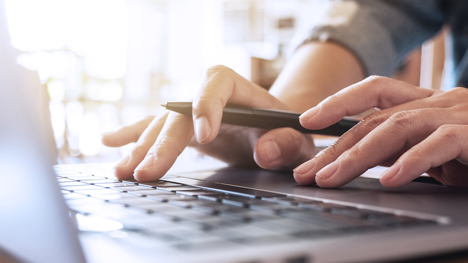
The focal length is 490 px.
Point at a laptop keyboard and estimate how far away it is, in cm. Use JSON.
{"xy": [213, 212], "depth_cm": 29.4}
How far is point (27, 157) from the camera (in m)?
0.24
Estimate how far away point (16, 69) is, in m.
0.24
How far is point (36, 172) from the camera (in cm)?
23.6
